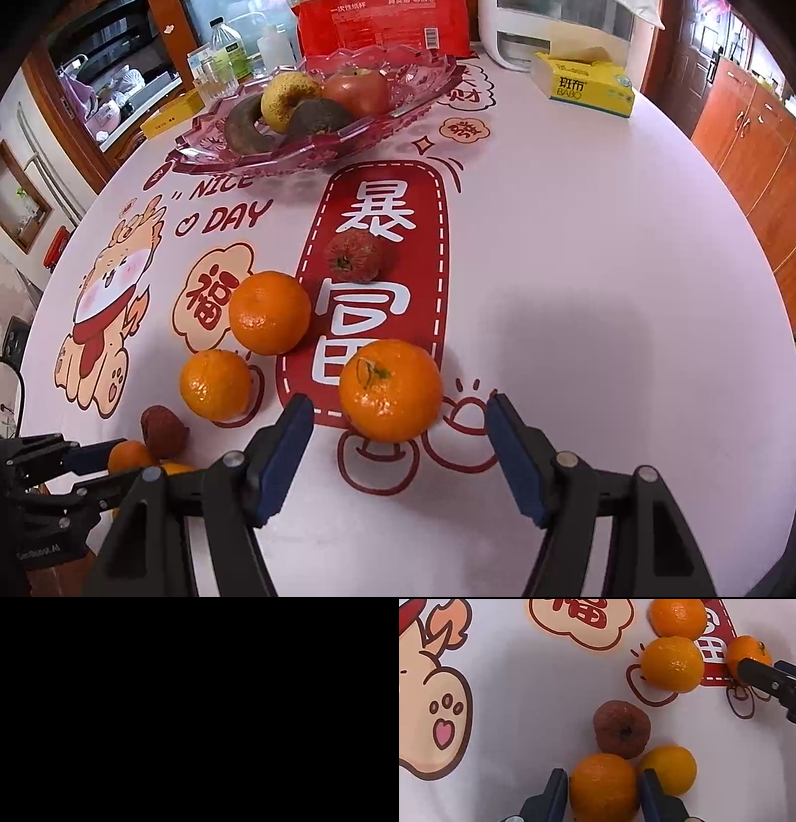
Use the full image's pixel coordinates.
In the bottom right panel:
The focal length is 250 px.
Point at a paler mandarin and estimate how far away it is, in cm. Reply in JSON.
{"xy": [672, 770], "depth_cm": 12.6}
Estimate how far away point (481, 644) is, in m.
0.139
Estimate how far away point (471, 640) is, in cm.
13.7
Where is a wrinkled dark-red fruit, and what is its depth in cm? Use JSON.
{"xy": [621, 729], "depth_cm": 12.6}
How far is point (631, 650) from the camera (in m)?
0.172
